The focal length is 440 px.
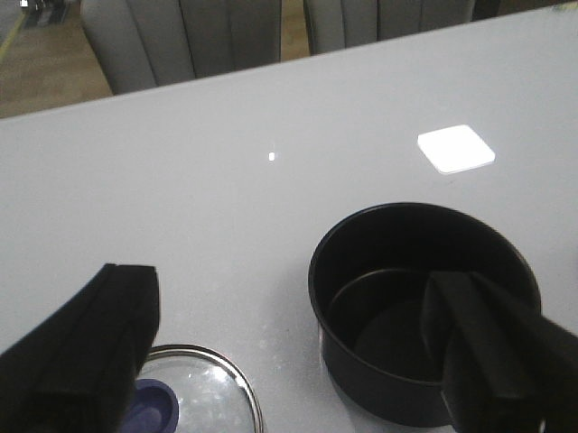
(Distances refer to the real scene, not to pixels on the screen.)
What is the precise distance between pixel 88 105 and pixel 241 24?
1.766ft

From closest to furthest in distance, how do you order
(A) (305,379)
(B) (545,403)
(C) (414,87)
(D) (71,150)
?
(B) (545,403) → (A) (305,379) → (D) (71,150) → (C) (414,87)

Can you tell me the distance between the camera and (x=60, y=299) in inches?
18.32

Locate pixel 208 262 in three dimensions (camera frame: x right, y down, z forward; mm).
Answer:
(-89, 73, 483)

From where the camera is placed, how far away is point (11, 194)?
597 mm

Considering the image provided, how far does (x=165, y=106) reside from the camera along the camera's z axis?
2.408 feet

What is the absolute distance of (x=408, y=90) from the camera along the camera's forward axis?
2.338ft

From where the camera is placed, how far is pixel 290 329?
41.5 cm

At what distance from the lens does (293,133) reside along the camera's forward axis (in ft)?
2.142

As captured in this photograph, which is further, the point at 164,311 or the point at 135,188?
the point at 135,188

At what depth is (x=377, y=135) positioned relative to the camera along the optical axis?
63.3 centimetres

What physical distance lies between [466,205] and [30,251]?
1.673ft

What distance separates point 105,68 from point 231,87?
489 mm

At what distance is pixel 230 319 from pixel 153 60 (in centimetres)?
93.3

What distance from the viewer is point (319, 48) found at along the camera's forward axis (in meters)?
1.160

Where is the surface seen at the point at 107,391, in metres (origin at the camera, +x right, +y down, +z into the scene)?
(-0.031, 0.033, 0.075)

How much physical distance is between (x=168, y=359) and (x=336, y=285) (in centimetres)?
16.8

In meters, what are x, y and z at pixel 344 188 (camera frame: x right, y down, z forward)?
(0.069, -0.009, 0.555)

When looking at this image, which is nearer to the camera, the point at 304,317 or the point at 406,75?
the point at 304,317

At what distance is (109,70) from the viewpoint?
3.570ft

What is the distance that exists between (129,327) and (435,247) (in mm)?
362

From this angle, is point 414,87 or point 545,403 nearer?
point 545,403

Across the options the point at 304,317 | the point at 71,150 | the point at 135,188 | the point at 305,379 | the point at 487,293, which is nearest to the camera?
the point at 487,293
